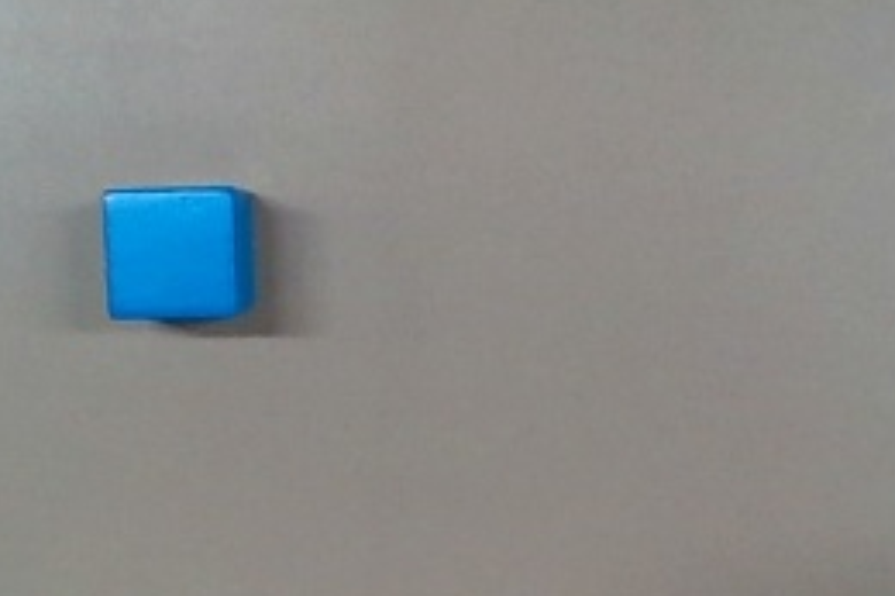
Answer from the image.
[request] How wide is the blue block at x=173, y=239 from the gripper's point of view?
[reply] 5.5 centimeters
